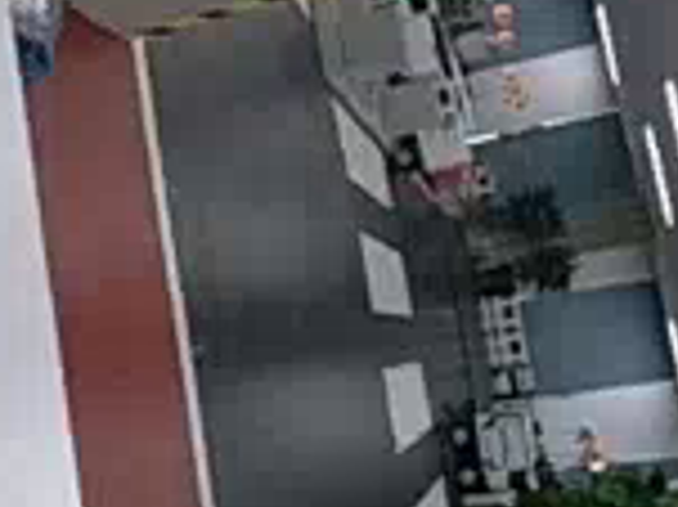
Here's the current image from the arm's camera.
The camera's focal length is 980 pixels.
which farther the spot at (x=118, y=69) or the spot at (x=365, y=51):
spot at (x=365, y=51)
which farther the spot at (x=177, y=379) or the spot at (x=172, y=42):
spot at (x=172, y=42)
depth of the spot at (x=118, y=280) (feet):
9.2
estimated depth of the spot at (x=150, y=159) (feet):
10.6
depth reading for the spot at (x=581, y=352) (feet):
40.5
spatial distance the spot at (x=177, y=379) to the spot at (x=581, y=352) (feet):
32.3
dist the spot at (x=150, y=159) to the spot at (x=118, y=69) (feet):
1.1
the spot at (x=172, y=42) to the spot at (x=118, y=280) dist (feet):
4.1
